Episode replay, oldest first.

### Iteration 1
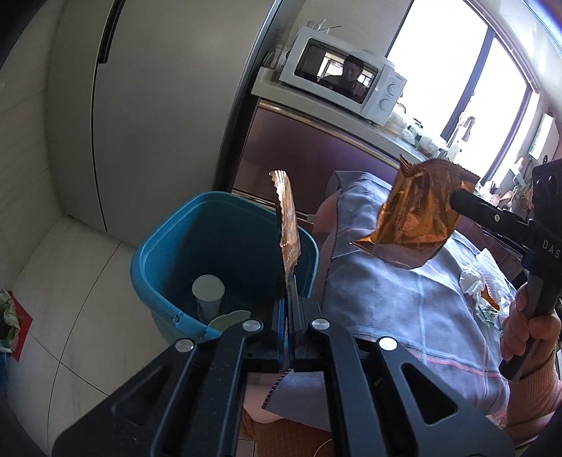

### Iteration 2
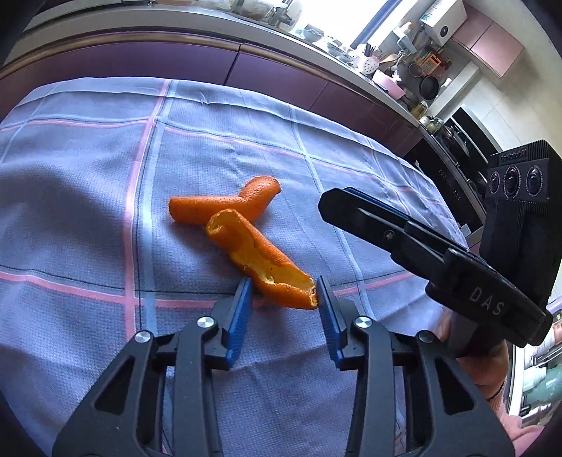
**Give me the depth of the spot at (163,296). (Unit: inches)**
around 3.8 inches

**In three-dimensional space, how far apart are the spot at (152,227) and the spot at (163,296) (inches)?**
around 1.6 inches

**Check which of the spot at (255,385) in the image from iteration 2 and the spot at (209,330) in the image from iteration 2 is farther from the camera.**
the spot at (255,385) in the image from iteration 2

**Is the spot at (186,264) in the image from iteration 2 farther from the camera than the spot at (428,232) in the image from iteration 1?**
no

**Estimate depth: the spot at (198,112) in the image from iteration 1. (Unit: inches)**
around 18.3 inches

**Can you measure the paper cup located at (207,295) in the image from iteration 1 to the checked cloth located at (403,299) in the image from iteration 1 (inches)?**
around 10.7 inches

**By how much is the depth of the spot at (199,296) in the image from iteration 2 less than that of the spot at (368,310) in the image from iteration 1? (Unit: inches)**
2.6 inches

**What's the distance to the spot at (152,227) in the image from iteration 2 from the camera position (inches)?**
around 4.3 inches

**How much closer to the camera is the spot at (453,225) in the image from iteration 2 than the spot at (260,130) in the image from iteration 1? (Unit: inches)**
6.0 inches

